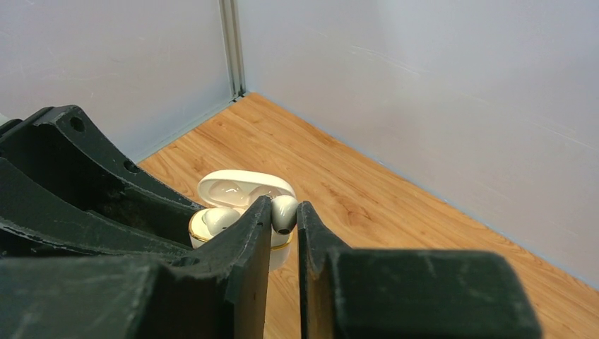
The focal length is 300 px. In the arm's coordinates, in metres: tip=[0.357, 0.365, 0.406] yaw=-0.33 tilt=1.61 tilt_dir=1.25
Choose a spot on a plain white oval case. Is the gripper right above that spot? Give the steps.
Plain white oval case: pixel (232, 187)
Going straight down, the gripper lands at: (284, 204)
Error right in the picture ≈ -0.029 m
Error up in the picture ≈ 0.012 m
Picture right, in the arm's axes = (cos(yaw), sin(yaw)) = (cos(-0.33), sin(-0.33)) = (0.946, -0.324)
Picture up, in the arm's axes = (-sin(yaw), cos(yaw)) = (0.324, 0.946)
Move = error right · picture right + error up · picture up = -0.029 · (0.946, -0.324) + 0.012 · (0.324, 0.946) = (-0.024, 0.021) m
New position = tip + move = (0.357, 0.365) + (-0.024, 0.021) = (0.333, 0.386) m
Distance to move = √((-0.024)² + 0.021²) = 0.032 m
Lined up (within 0.02 m)? 0.032 ≥ 0.02, so no
